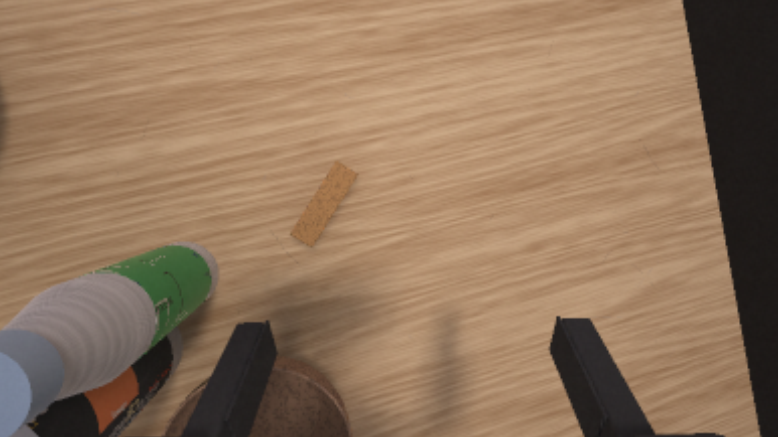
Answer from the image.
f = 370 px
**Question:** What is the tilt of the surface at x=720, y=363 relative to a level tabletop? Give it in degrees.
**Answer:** 0 degrees.

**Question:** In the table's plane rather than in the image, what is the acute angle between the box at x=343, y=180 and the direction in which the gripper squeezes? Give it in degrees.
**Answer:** 56 degrees.

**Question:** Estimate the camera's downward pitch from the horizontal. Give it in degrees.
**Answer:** 81 degrees.

